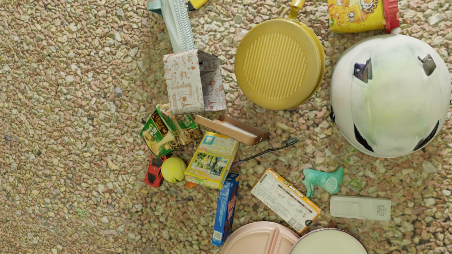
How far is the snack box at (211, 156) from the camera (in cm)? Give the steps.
Endpoints: (222, 134), (201, 184)
Real size: about 12.8 cm
Apparent size = sqrt((222 - 201)^2 + (184 - 134)^2) = 54 px
Focal length: about 320 px
Depth = focal length * real size / apparent size = 320 * 12.8 / 54 = 75.9 cm
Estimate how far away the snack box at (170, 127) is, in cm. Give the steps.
Endpoints: (142, 139), (191, 115)
Real size: about 13.4 cm
Apparent size = sqrt((191 - 142)^2 + (139 - 115)^2) = 55 px
Depth = focal length * real size / apparent size = 320 * 13.4 / 55 = 78.0 cm
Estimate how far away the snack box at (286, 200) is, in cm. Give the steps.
Endpoints: (259, 179), (311, 222)
Real size: about 15.9 cm
Apparent size = sqrt((311 - 259)^2 + (222 - 179)^2) = 67 px
Depth = focal length * real size / apparent size = 320 * 15.9 / 67 = 75.9 cm
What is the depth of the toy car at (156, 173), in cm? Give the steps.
Endpoints: (163, 156), (154, 187)
Real size: about 8.7 cm
Apparent size = sqrt((163 - 154)^2 + (187 - 156)^2) = 32 px
Depth = focal length * real size / apparent size = 320 * 8.7 / 32 = 87.0 cm
